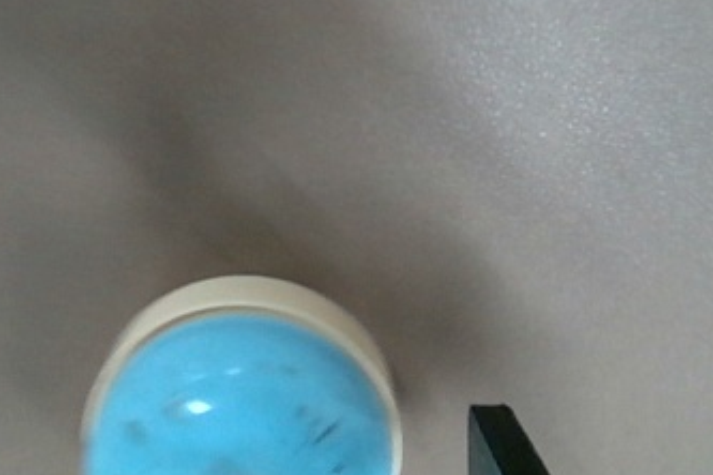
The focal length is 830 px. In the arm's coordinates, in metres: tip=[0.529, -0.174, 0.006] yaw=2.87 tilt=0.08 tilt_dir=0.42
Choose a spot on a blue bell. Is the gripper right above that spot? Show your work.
Blue bell: pixel (240, 463)
Going straight down, the gripper lands at: (224, 422)
Gap right in the picture ≈ 0.007 m
Gap up in the picture ≈ 0.010 m (measured in the arm's xy plane; from this camera angle, the point appears below the landing spot)
Picture right, in the arm's axes = (cos(yaw), sin(yaw)) = (cos(2.87), sin(2.87)) = (-0.963, 0.268)
Picture up, in the arm's axes = (-sin(yaw), cos(yaw)) = (-0.268, -0.963)
Move = gap right × picture right + gap up × picture up = 0.007 × (-0.963, 0.268) + 0.010 × (-0.268, -0.963) = (-0.009, -0.008) m
Goal = tip + move = (0.529, -0.174) + (-0.009, -0.008) = (0.520, -0.182) m
Length of the move = √((-0.009)² + (-0.008)²) = 0.012 m
Lined up (within 0.02 m)? 0.012 < 0.02, so yes
